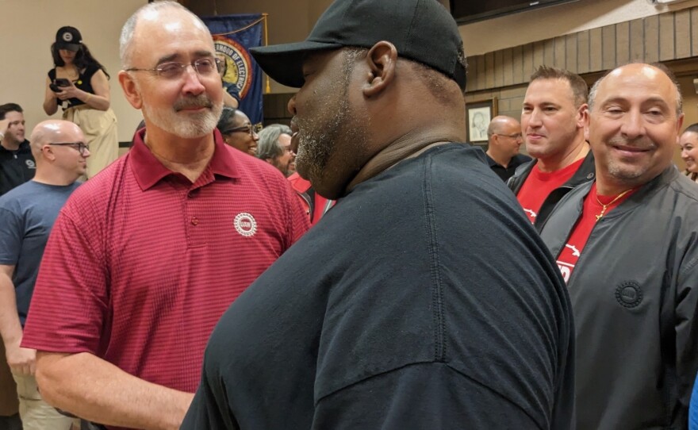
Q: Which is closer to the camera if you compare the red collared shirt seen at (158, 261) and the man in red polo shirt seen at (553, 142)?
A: The red collared shirt
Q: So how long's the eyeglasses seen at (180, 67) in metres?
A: About 0.16 meters
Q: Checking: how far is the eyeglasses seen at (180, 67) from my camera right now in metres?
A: About 1.67 meters
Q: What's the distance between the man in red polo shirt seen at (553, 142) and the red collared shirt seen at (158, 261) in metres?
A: About 1.03 meters
